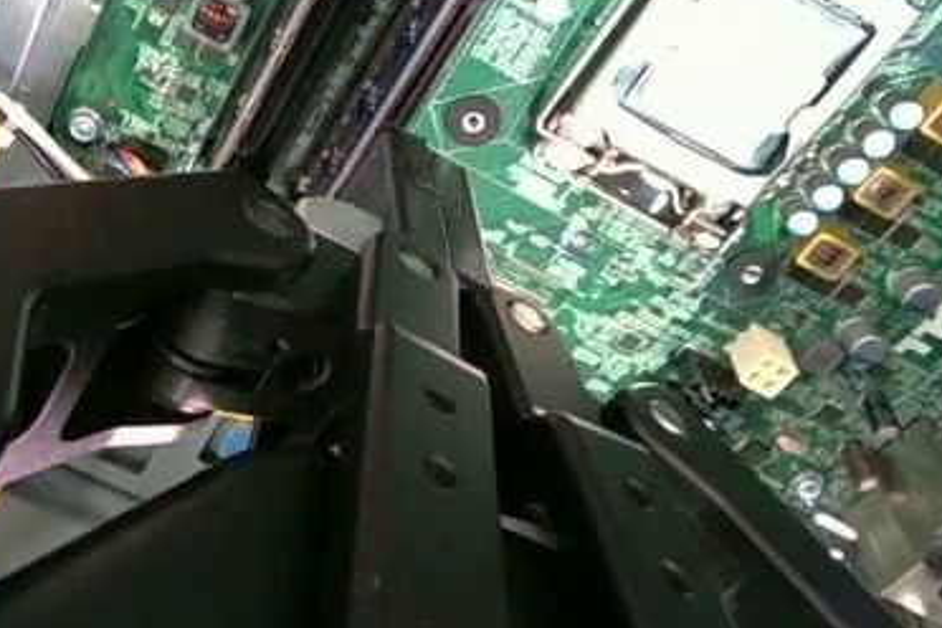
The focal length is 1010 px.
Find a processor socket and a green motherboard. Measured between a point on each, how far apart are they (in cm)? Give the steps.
Processor socket: at (753, 26), depth ~ 19.5 cm
Green motherboard: at (786, 110), depth ~ 20.3 cm
Difference across the image ~ 1.8 cm
Depth difference = 20.3 - 19.5 = 0.8 cm
Straight-line distance = sqrt(difference across the image**2 + depth difference**2) = sqrt(1.8**2 + 0.8**2) = 2.0 cm
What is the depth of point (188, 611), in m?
0.070
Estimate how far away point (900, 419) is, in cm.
25.0
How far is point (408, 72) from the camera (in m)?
0.205
